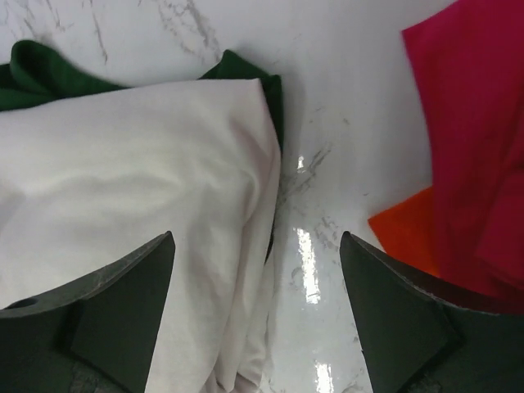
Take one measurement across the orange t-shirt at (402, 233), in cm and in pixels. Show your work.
Real span ≈ 2.5 cm
Endpoints: (376, 235), (433, 231)
Span in the image = √((433 - 376)² + (235 - 231)²) = 57 px
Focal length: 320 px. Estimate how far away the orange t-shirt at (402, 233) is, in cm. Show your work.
Depth = focal length × real span / span in the image = 320 × 2.5 / 57 = 14.0 cm
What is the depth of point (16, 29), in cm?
24.0
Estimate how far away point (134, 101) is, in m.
0.166
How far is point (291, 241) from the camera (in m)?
0.182
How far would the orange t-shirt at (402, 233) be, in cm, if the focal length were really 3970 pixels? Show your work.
Depth = focal length × real span / span in the image = 3970 × 2.5 / 57 = 174.1 cm
